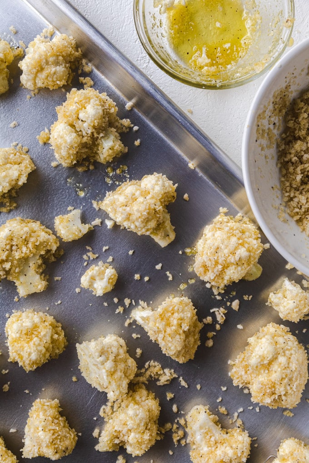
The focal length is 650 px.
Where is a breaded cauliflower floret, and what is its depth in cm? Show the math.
Location: (87, 129)
Edge pixels: (66, 166), (106, 94)
Size in the image = sqrt((106 - 66)^2 + (166 - 94)^2) = 82 px
Actual size: about 5.0 cm
Depth = focal length * actual size / size in the image = 650 * 5.0 / 82 = 39.6 cm
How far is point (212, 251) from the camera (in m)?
0.38
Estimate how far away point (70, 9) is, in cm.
39.5
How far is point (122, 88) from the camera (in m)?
0.41
